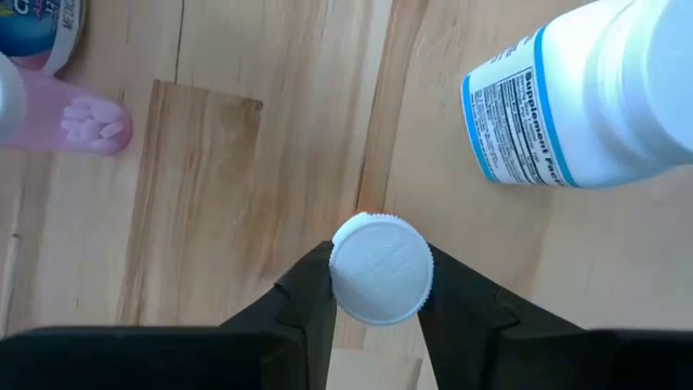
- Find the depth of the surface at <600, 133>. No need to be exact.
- 84 millimetres
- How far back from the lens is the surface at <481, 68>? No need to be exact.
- 133 millimetres
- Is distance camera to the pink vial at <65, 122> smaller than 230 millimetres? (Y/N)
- Y
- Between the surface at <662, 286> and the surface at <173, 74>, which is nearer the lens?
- The surface at <173, 74>
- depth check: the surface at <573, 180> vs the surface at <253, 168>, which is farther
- The surface at <253, 168>
